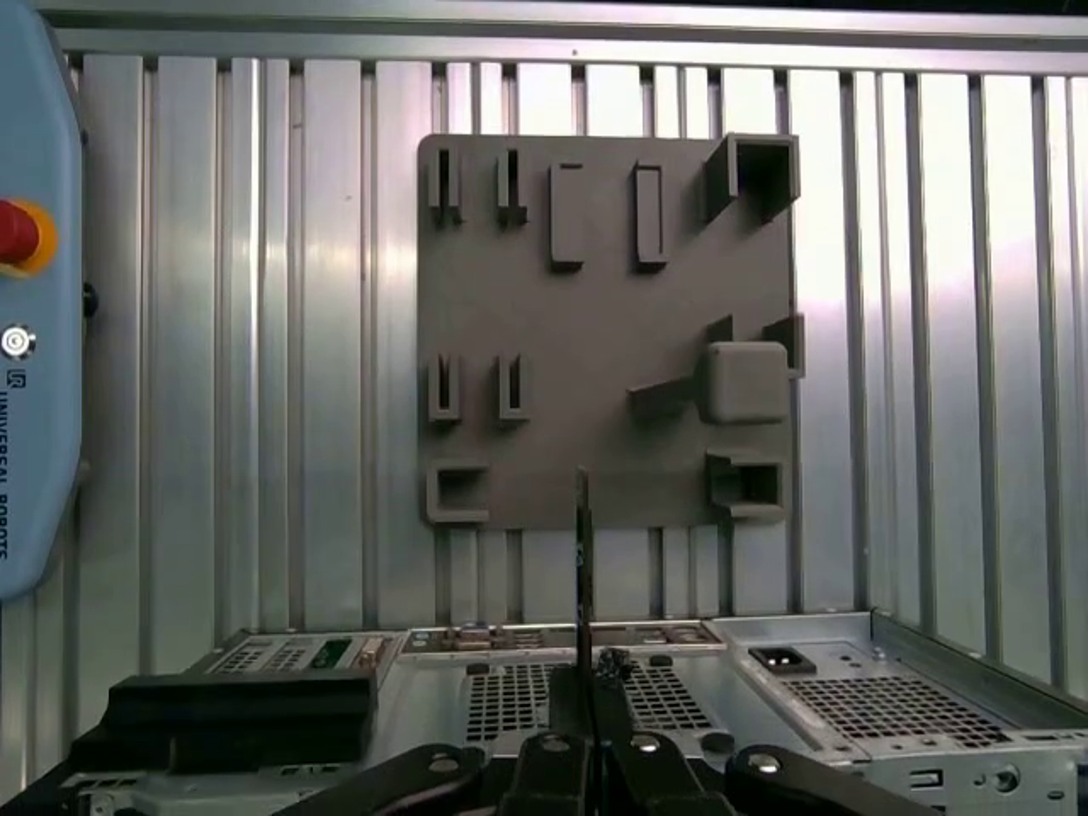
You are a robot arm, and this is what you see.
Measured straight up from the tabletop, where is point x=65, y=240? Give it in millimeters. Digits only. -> 42
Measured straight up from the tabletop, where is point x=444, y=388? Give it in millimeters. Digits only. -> 15
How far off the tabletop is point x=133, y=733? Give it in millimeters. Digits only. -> 146
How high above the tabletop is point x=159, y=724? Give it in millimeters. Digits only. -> 144
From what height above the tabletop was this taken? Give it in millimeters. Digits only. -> 370
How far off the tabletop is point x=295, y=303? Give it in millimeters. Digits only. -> 0
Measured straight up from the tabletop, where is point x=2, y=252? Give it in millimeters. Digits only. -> 57
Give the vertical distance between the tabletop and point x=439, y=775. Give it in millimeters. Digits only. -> 263
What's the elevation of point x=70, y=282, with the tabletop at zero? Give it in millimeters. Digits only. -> 40
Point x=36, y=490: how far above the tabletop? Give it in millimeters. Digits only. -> 41
